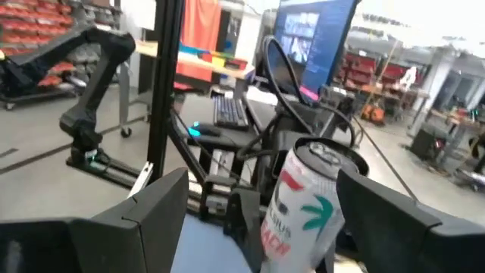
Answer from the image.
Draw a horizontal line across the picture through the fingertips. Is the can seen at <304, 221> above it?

no

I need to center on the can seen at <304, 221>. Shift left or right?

right

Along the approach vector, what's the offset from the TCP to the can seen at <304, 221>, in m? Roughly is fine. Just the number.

0.04

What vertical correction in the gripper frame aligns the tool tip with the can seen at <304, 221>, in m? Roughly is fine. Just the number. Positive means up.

-0.05

